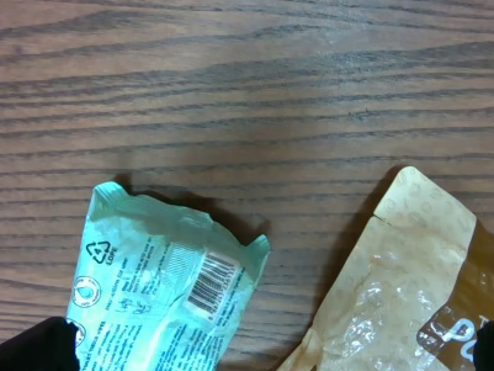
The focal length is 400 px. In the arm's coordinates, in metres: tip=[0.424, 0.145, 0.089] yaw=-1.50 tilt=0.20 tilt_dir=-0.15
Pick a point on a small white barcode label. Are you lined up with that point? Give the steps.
Small white barcode label: pixel (221, 268)
Where the gripper would land: (276, 223)
Error right in the image ≈ -0.024 m
Error up in the image ≈ -0.013 m
Image right, in the arm's axes = (cos(yaw), sin(yaw)) = (cos(-1.50), sin(-1.50)) = (0.071, -0.997)
Image up, in the arm's axes = (-sin(yaw), cos(yaw)) = (0.997, 0.071)
Move = error right × image right + error up × image up = -0.024 × (0.071, -0.997) + (-0.013) × (0.997, 0.071) = (-0.015, 0.023) m
New position = tip + move = (0.424, 0.145) + (-0.015, 0.023) = (0.409, 0.168) m
Distance to move = √((-0.015)² + 0.023²) = 0.027 m
Lined up (within 0.02 m)? 0.027 ≥ 0.02, so no
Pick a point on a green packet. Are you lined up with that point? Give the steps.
Green packet: pixel (166, 274)
Where the gripper would land: (276, 223)
Error right in the image ≈ -0.046 m
Error up in the image ≈ -0.015 m
Image right, in the arm's axes = (cos(yaw), sin(yaw)) = (cos(-1.50), sin(-1.50)) = (0.071, -0.997)
Image up, in the arm's axes = (-sin(yaw), cos(yaw)) = (0.997, 0.071)
Move = error right × image right + error up × image up = -0.046 × (0.071, -0.997) + (-0.015) × (0.997, 0.071) = (-0.018, 0.045) m
New position = tip + move = (0.424, 0.145) + (-0.018, 0.045) = (0.406, 0.190) m
Distance to move = √((-0.018)² + 0.045²) = 0.048 m
Lined up (within 0.02 m)? 0.048 ≥ 0.02, so no
